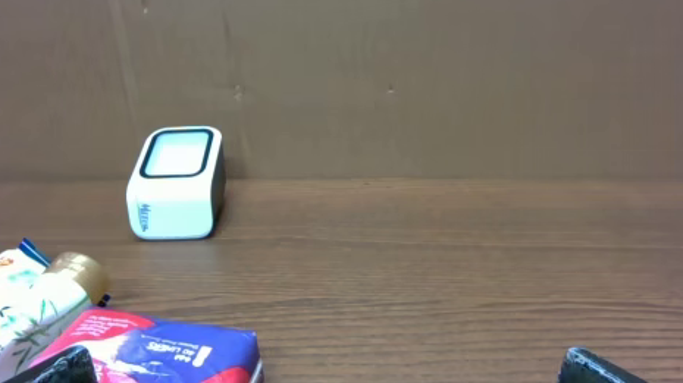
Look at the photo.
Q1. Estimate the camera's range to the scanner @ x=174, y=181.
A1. 48.9 centimeters.

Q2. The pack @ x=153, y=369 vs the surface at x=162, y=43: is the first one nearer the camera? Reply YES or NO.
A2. YES.

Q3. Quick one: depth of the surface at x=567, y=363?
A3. 9.2 centimeters.

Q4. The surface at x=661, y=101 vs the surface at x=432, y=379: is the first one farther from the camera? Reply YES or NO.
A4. YES.

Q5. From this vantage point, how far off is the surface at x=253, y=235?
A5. 50.9 centimeters.

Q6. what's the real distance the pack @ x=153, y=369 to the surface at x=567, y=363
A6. 23.3 centimeters.

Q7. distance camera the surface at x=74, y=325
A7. 29.7 centimeters.

